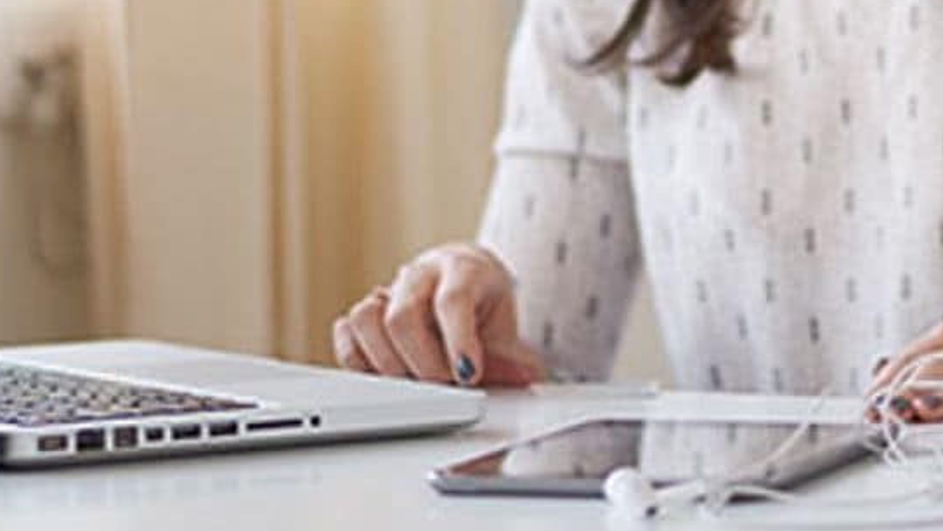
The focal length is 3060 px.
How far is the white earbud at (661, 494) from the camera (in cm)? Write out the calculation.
Endpoints: (603, 494), (708, 494)
Real size ~ 3.3 cm
Apparent size = 708 - 603 = 105 px
Depth = focal length * real size / apparent size = 3060 * 3.3 / 105 = 96.2 cm
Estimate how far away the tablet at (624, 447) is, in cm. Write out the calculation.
Endpoints: (439, 466), (879, 452)
Real size ~ 15.3 cm
Apparent size = sqrt((879 - 439)**2 + (466 - 452)**2) = 440 px
Depth = focal length * real size / apparent size = 3060 * 15.3 / 440 = 106.4 cm
